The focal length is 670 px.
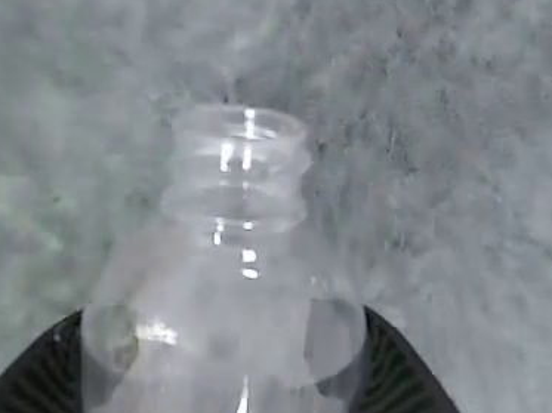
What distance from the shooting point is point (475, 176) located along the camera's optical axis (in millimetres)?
190

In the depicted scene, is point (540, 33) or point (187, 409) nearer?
point (187, 409)

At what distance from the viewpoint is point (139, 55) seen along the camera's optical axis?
168 millimetres

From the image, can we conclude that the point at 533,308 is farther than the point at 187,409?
Yes

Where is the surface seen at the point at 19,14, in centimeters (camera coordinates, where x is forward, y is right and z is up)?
(16.1, -6.2, 4.7)

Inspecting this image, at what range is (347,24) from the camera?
0.574 feet

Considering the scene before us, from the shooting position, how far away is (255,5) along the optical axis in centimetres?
17.0

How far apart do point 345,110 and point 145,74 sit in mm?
53

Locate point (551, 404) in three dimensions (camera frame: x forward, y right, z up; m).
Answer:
(0.210, 0.085, -0.062)

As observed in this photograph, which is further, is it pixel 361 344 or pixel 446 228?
pixel 446 228

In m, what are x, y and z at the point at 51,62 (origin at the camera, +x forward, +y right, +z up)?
(0.165, -0.056, 0.036)

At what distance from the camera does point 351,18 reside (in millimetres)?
175

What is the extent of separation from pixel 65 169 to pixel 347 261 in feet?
0.264

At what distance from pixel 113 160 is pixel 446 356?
113mm

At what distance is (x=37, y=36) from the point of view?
0.163m

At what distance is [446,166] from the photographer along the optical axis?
0.617 feet

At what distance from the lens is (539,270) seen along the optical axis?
0.200m

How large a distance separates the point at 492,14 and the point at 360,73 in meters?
0.039

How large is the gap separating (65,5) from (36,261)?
6.6cm

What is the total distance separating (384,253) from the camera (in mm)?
190

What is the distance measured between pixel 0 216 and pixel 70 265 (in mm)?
22
